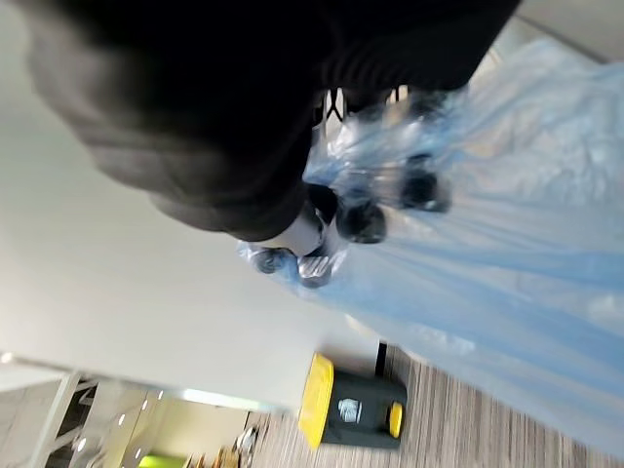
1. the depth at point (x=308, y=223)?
10.4 cm
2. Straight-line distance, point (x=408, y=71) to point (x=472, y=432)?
110.6 cm
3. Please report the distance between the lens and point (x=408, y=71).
6.3 cm
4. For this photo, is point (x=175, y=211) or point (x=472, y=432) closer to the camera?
point (x=175, y=211)
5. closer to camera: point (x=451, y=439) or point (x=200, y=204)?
point (x=200, y=204)
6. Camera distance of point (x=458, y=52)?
6.0 cm
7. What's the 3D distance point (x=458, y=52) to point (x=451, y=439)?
115.9 cm
